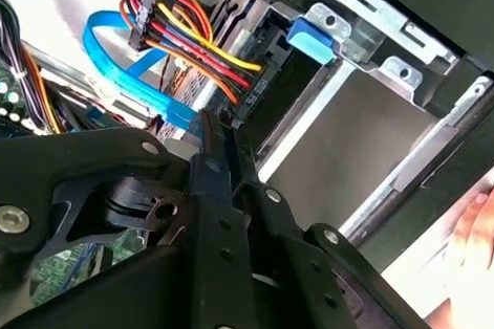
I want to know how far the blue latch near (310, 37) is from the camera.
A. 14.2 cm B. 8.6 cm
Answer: A.
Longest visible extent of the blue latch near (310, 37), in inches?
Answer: 0.7 in.
